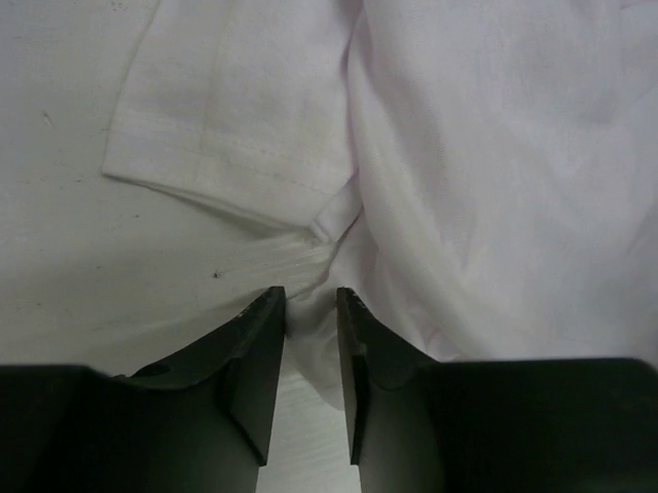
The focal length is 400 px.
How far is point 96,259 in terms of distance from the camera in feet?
0.45

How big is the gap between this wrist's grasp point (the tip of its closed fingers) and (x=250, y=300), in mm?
23

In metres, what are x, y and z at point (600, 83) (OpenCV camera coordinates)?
(0.114, -0.069, 0.162)

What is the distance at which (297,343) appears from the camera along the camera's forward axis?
0.15m

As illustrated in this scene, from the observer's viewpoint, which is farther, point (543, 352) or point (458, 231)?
point (543, 352)

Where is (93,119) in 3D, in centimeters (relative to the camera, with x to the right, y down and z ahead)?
(-7.5, -4.4, 13.0)

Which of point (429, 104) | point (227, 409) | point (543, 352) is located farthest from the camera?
point (543, 352)

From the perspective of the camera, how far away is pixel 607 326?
0.648 feet

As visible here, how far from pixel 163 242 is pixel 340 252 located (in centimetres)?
6.5

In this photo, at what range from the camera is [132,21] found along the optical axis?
13.0 centimetres

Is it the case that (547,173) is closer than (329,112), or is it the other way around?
(329,112)

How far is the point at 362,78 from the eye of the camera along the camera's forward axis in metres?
0.13

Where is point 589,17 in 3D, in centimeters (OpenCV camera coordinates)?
(10.4, -9.1, 15.4)

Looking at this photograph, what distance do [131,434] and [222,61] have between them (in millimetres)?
130

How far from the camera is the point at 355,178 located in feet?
0.48

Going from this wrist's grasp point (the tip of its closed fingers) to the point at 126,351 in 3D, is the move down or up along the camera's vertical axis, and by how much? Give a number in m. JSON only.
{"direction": "down", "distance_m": 0.019}

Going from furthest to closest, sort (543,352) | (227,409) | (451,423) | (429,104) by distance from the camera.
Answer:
(543,352), (429,104), (227,409), (451,423)

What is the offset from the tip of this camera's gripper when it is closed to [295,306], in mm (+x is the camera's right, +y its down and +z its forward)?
(-5, 4, 4)

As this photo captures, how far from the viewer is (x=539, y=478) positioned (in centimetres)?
2.9

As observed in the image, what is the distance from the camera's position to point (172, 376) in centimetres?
7.1

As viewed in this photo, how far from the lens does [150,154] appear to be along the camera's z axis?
0.448ft

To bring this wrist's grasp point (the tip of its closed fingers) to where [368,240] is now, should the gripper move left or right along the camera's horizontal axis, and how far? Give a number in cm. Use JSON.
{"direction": "right", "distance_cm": 2.3}

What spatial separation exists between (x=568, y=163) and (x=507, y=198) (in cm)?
3.8

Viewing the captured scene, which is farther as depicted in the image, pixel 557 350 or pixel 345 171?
pixel 557 350

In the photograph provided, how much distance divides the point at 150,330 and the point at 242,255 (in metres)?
0.04

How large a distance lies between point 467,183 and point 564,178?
56mm

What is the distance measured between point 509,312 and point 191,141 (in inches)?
5.45
